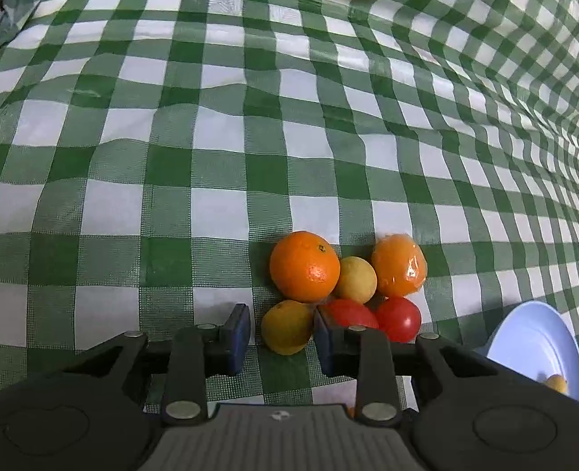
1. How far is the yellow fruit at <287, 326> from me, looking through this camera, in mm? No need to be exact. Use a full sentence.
Relative to the camera, the yellow fruit at <287, 326> sits at a depth of 153mm.
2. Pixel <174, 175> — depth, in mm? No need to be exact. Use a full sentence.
The photo places pixel <174, 175> at a depth of 183mm.
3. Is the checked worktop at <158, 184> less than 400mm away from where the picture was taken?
yes
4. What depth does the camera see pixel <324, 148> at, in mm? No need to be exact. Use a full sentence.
Seen from the camera, pixel <324, 148> lies at a depth of 230mm.
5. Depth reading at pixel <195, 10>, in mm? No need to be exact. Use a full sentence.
Measured from the camera, pixel <195, 10> is 253mm away.
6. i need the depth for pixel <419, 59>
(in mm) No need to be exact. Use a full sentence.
By my estimate, pixel <419, 59> is 332mm from the camera.
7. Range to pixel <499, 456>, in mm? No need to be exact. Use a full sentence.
The z-distance from the camera to pixel <499, 456> is 41mm.
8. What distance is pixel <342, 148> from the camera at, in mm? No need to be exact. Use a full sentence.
In camera coordinates, pixel <342, 148> has a depth of 236mm.
